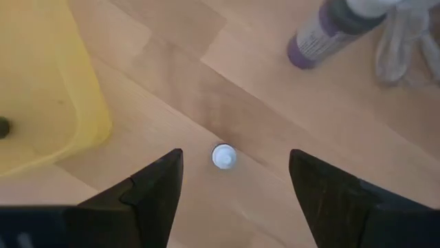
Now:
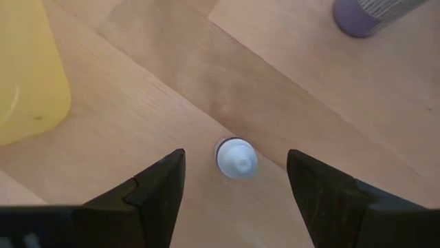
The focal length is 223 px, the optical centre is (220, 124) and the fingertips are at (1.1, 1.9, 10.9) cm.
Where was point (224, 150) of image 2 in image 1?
[216, 152]
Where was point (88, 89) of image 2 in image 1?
[123, 115]
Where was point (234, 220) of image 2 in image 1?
[227, 198]
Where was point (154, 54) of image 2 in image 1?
[166, 88]
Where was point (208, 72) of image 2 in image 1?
[202, 98]
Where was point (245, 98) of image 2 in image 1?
[229, 115]
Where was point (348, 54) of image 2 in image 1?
[300, 81]
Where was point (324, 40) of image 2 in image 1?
[281, 72]
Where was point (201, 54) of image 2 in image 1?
[197, 85]
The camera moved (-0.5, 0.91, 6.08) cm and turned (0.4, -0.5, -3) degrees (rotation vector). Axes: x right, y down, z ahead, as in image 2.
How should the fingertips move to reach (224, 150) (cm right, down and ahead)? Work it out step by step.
In image 1: (216, 152)
Lens distortion: small
With the camera's turn undone = (216, 152) rotated by (-0.4, 0.5, 3) degrees = (216, 153)
Disparity in x = 216 - 224 = -8 px, too small to triangulate
Depth by eye ≈ 11.5 cm
Right of the camera = (x - centre x) × depth / focal length = (224 - 220) × 11.5 / 223 = 0.2 cm
Down from the camera = (y - centre y) × depth / focal length = (150 - 124) × 11.5 / 223 = 1.3 cm
Offset = (right, down, depth) - fingertips = (0.2, 1.3, 11.5) - (1.1, 1.9, 10.9) = (-0.9, -0.6, 0.6) cm
Between the fingers? maybe
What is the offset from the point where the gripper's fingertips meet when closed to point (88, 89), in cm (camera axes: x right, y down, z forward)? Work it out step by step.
In image 1: (123, 115)
Lens distortion: small
With the camera's turn undone = (123, 115) rotated by (-0.4, 0.5, 3) degrees = (126, 112)
Disparity in x = 126 - 88 = 38 px
Pixels from centre = 126 - 220 = -94 px
Depth = (focal length × move right - pixels from centre × move ahead) / disparity = (223 × (-0.5) - (-94) × 6.08) / 38 = (-111.5 - (-571.52)) / 38 = 460.02 / 38 = 12.1 cm
Right of the camera = (x - centre x) × depth / focal length = (88 - 220) × 12.1 / 223 = -7.2 cm
Down from the camera = (y - centre y) × depth / focal length = (89 - 124) × 12.1 / 223 = -1.9 cm
Offset = (right, down, depth) - fingertips = (-7.2, -1.9, 12.1) - (1.1, 1.9, 10.9) = (-8.3, -3.8, 1.2) cm
Between the fingers? no
